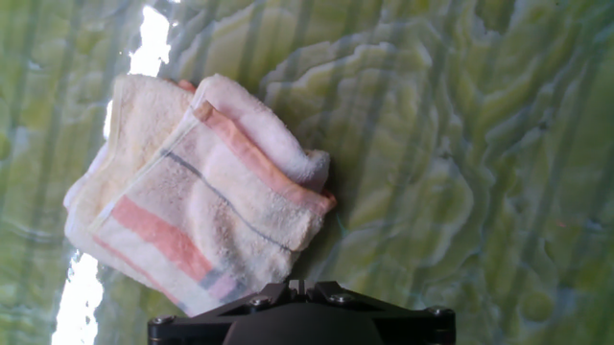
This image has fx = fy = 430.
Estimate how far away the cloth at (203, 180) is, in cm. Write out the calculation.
True size ≈ 18.5 cm
Endpoints: (141, 282), (254, 98)
Apparent size = √((254 - 141)² + (282 - 98)²) = 216 px
Distance = focal length × true size / apparent size = 430 × 18.5 / 216 = 36.8 cm
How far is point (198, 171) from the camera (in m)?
0.355
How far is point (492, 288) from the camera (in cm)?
38.1
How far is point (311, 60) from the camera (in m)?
0.375
